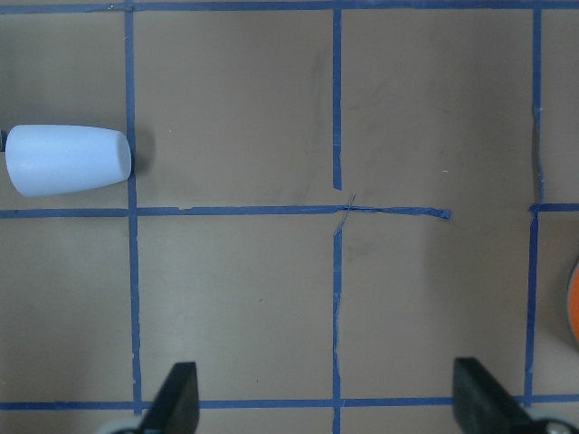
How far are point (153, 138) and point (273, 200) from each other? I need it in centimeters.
Roughly 15.9 cm in a straight line.
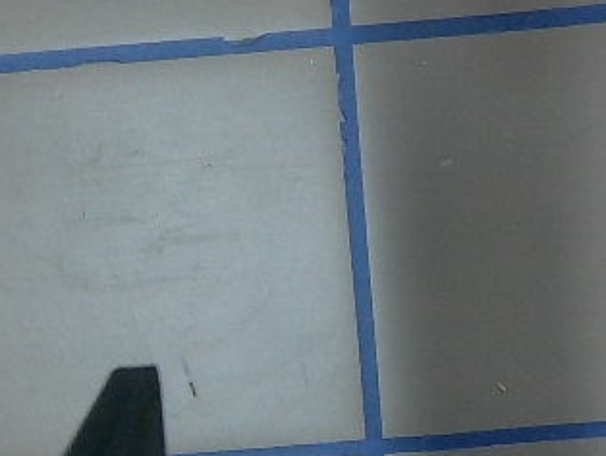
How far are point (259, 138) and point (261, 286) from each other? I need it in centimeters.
Roughly 8.5 cm in a straight line.
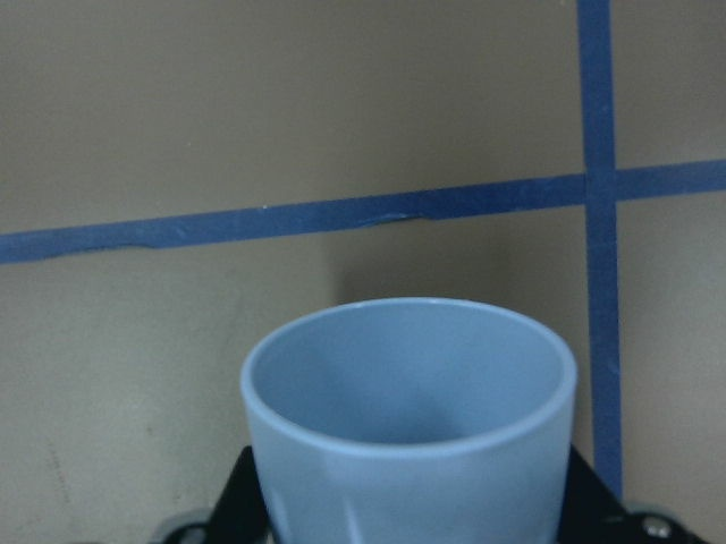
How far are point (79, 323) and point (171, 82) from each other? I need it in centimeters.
Roughly 8.4 cm in a straight line.
